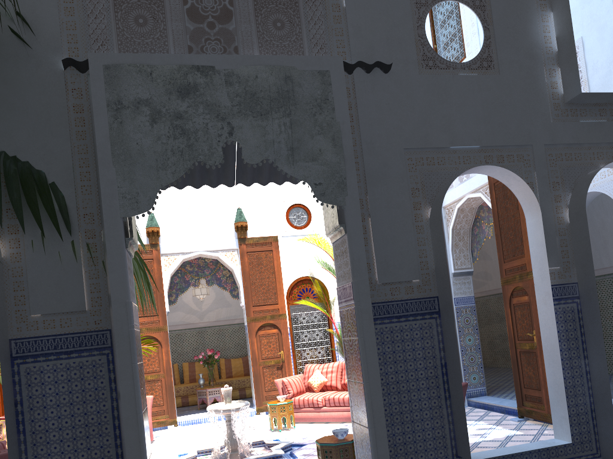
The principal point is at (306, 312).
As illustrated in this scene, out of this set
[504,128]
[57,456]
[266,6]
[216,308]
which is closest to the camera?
[57,456]

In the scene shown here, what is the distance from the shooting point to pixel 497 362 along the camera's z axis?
953cm

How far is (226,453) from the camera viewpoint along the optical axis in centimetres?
489

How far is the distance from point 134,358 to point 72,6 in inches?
74.1

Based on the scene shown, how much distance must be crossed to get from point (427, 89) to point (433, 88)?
0.15ft

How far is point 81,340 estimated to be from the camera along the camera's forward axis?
263cm

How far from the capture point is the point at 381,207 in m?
3.03

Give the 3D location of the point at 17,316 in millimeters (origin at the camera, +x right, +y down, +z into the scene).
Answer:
(-1419, 21, 2570)

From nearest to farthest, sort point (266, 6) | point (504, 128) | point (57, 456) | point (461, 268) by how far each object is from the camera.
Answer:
point (57, 456) < point (266, 6) < point (504, 128) < point (461, 268)

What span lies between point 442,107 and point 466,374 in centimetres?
378

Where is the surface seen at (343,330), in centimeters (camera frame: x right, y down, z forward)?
(20, 10, 290)

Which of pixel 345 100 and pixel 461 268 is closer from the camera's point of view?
pixel 345 100

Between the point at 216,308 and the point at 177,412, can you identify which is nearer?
the point at 177,412

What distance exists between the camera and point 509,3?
10.9 ft

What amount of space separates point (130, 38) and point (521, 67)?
235 cm

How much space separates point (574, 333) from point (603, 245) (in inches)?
172

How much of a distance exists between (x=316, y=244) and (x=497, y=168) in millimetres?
4191

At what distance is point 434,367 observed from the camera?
3040 mm

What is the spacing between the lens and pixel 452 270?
623 cm

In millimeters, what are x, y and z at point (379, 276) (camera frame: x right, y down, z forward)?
(419, -205, 2995)

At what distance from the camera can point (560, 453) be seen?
3.18 metres

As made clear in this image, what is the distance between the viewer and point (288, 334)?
7497 millimetres
